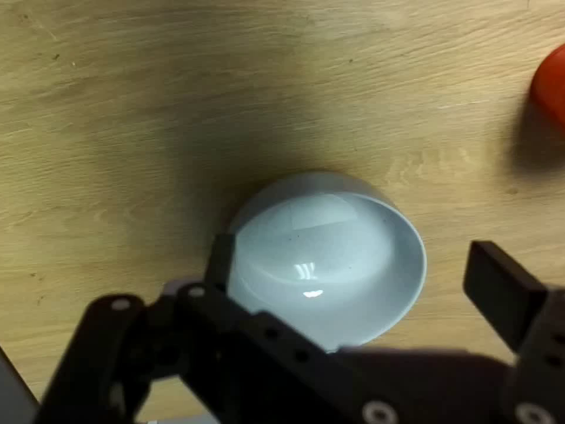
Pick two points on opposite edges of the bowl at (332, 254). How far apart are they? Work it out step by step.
Physical size: about 17.4 cm
Edges: (239, 212), (415, 301)
Size in the image = sqrt((415 - 239)^2 + (301 - 212)^2) = 197 px
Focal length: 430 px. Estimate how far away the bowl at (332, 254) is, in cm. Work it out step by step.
Distance from the camera = focal length * physical size / size in the image = 430 * 17.4 / 197 = 38.0 cm
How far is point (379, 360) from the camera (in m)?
0.09
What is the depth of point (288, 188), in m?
0.35
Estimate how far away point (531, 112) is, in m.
0.36
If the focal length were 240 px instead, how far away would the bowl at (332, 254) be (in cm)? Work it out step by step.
Distance from the camera = focal length * physical size / size in the image = 240 * 17.4 / 197 = 21.2 cm
